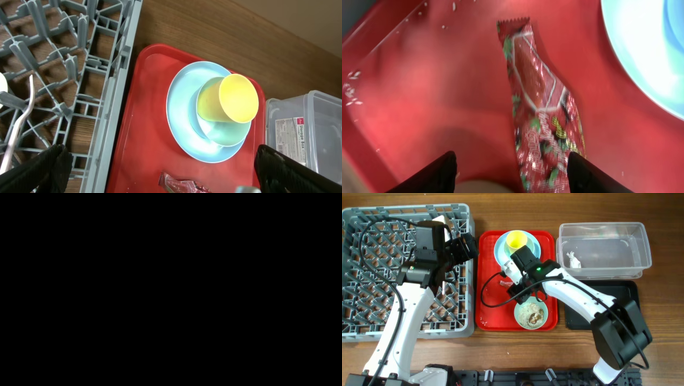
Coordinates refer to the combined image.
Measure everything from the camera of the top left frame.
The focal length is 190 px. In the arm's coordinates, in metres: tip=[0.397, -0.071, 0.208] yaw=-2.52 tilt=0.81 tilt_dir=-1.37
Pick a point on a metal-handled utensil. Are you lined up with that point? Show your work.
Metal-handled utensil: pixel (16, 127)
Going straight down, the gripper lands at: (117, 145)
Gap right in the image ≈ -0.106 m
Gap up in the image ≈ 0.017 m
Image right, in the arm's axes = (cos(yaw), sin(yaw)) = (cos(-2.52), sin(-2.52)) = (-0.813, -0.582)
Image up, in the arm's axes = (-sin(yaw), cos(yaw)) = (0.582, -0.813)
Move = gap right * image right + gap up * image up = -0.106 * (-0.813, -0.582) + 0.017 * (0.582, -0.813) = (0.096, 0.048) m
Target = tip + move = (0.397, -0.071) + (0.096, 0.048) = (0.493, -0.023) m
Distance to move = sqrt(0.096^2 + 0.048^2) = 0.107 m
Lined up (within 0.02 m)? 0.107 >= 0.02, so no
